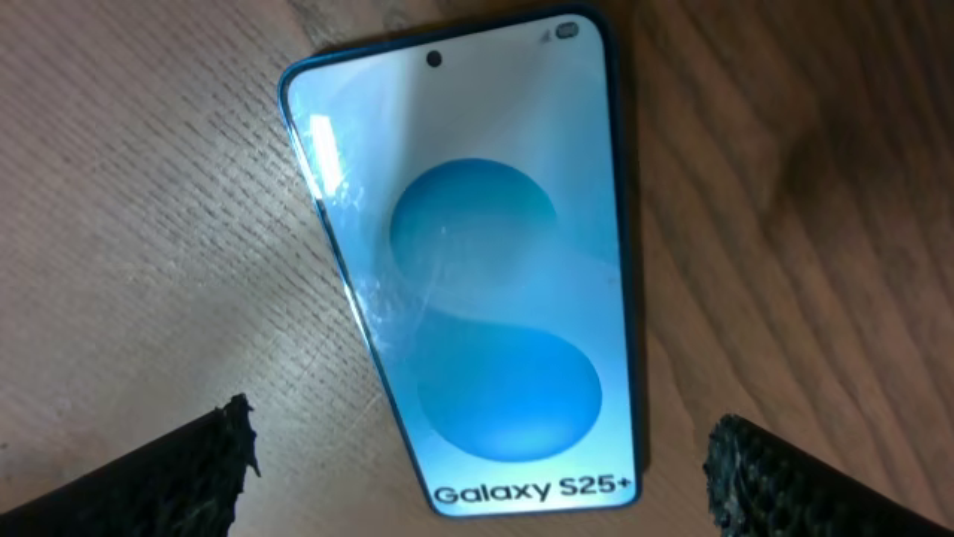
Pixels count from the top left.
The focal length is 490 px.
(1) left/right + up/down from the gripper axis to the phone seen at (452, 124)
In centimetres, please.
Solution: You'd move 0.6 cm to the left and 5.3 cm up.
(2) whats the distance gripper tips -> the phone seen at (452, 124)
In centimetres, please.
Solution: The phone is 7.0 cm away.
